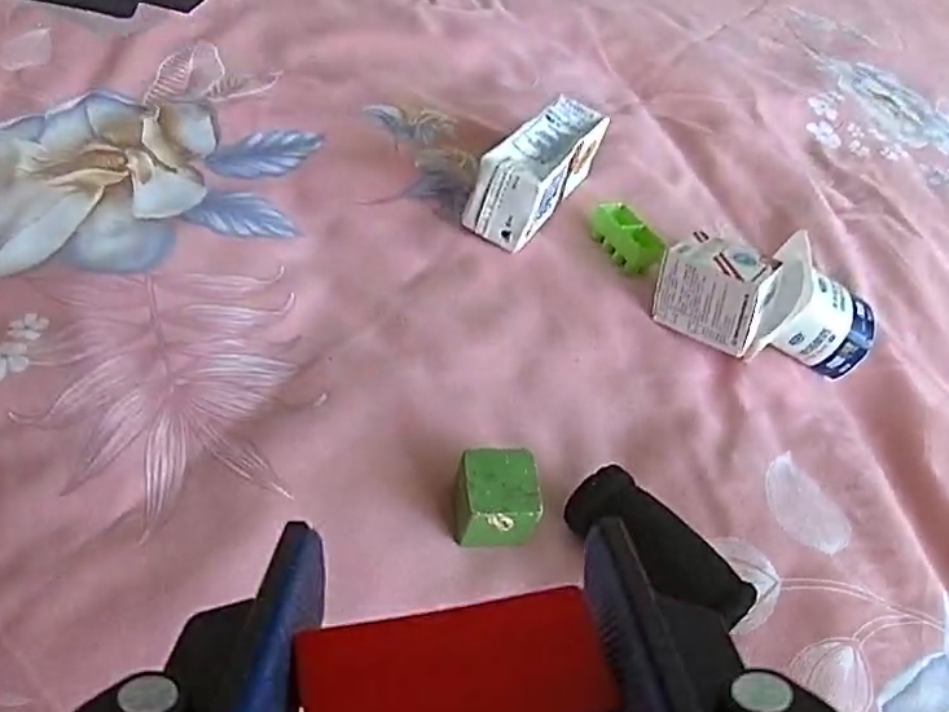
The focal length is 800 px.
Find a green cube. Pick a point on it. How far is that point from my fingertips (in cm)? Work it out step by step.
Where the fingertips would meet: at (457, 573), depth ~ 12.9 cm
Green cube: at (496, 497), depth ~ 30.5 cm
Ahead = object depth - fingertip depth = 30.5 - 12.9 = 17.6 cm
Right of the fingertips ~ 1.7 cm
Down from the fingertips ~ 1.9 cm
Distance = sqrt(ahead**2 + right**2 + down**2) = sqrt(17.6**2 + 1.7**2 + 1.9**2) = 17.8 cm
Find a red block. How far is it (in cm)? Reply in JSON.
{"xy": [455, 698], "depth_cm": 9.2}
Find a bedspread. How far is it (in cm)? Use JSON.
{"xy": [202, 543], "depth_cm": 28.7}
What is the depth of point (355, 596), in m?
0.288
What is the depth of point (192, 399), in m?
0.338
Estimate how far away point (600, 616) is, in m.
0.104
